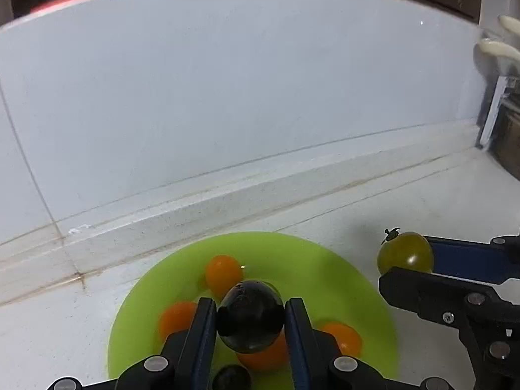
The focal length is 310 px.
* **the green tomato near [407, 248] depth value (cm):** 12.5
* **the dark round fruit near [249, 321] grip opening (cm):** 2.6
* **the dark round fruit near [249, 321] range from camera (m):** 0.108
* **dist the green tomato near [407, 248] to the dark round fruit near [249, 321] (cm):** 7.7
